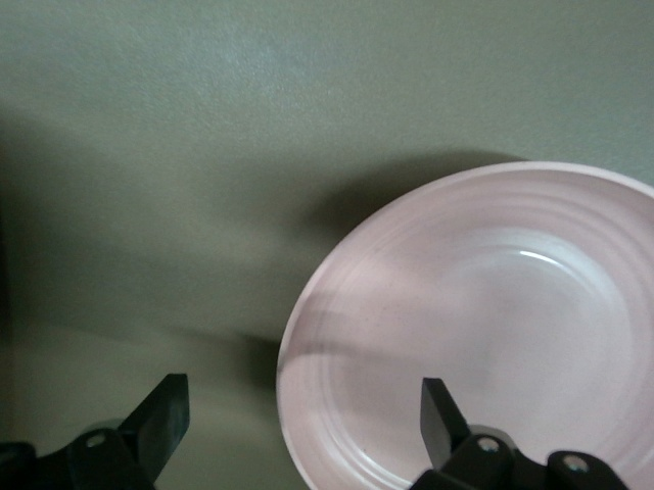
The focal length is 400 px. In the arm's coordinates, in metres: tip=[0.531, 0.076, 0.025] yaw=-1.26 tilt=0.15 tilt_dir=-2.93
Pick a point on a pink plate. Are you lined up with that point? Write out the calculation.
Pink plate: at (501, 281)
Going straight down, the gripper lands at: (307, 378)
Gap right in the picture ≈ 0.087 m
Gap up in the picture ≈ 0.042 m
Picture right, in the arm's axes = (cos(yaw), sin(yaw)) = (cos(-1.26), sin(-1.26)) = (0.306, -0.952)
Picture up, in the arm's axes = (-sin(yaw), cos(yaw)) = (0.952, 0.306)
Move = gap right × picture right + gap up × picture up = 0.087 × (0.306, -0.952) + 0.042 × (0.952, 0.306) = (0.067, -0.070) m
New position = tip + move = (0.531, 0.076) + (0.067, -0.070) = (0.598, 0.006) m
Length of the move = √(0.067² + (-0.070)²) = 0.097 m
Lined up (within 0.02 m)? 0.097 ≥ 0.02, so no
